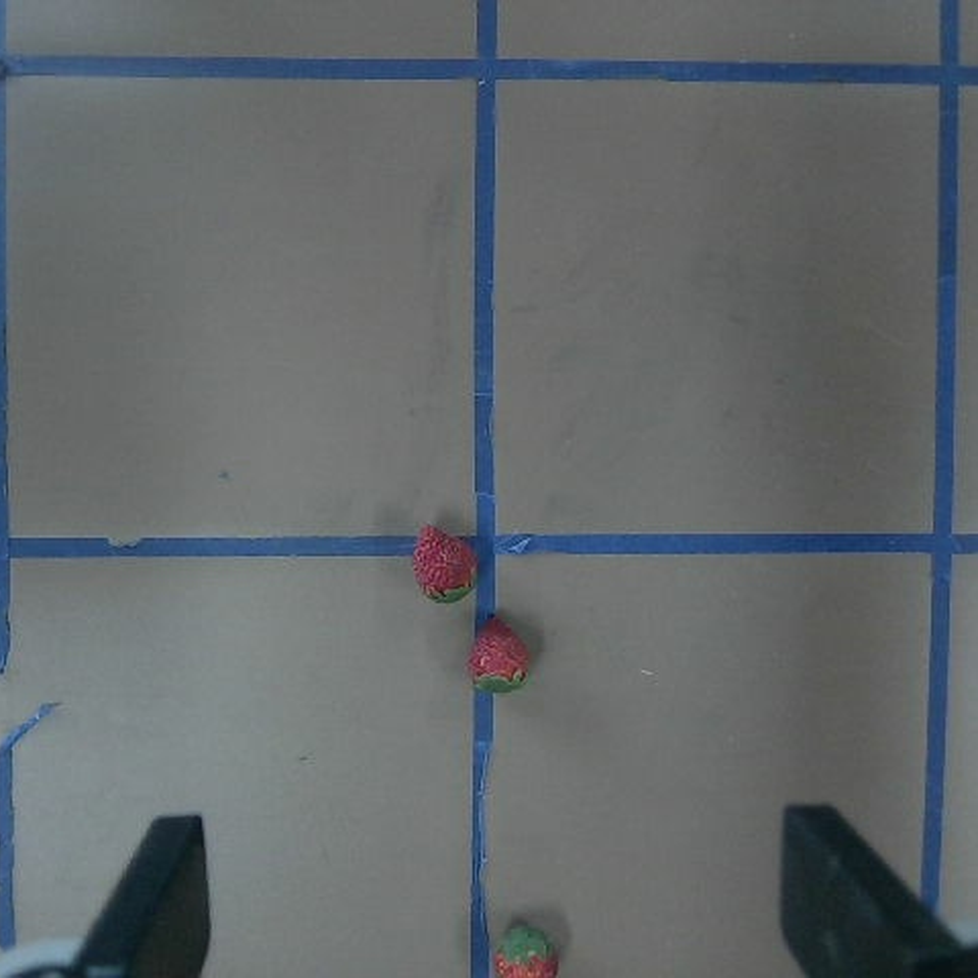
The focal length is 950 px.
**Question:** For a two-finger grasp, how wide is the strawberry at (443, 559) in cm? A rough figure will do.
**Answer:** 3 centimetres

